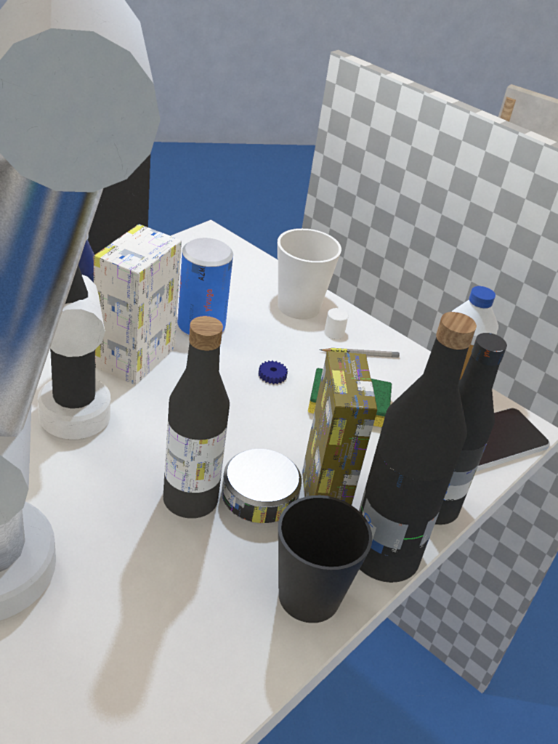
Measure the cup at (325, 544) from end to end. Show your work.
Real size ~ 11.9 cm
Opposite edges: (325, 495), (325, 620)
Size in the image = 620 - 495 = 125 px
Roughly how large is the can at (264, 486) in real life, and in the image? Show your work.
Real size ~ 8.3 cm
Opposite edges: (222, 480), (299, 491)
Size in the image = sqrt((299 - 222)**2 + (491 - 480)**2) = 78 px
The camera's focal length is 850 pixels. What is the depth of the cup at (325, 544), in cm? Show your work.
Depth = focal length * real size / size in the image = 850 * 11.9 / 125 = 80.9 cm
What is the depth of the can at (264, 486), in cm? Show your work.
Depth = focal length * real size / size in the image = 850 * 8.3 / 78 = 90.4 cm
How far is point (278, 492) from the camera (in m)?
0.897
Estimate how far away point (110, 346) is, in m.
1.035
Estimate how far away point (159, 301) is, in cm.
102.3
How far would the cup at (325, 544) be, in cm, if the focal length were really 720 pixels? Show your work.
Depth = focal length * real size / size in the image = 720 * 11.9 / 125 = 68.5 cm
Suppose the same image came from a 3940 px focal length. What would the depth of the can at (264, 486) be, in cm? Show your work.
Depth = focal length * real size / size in the image = 3940 * 8.3 / 78 = 419.3 cm
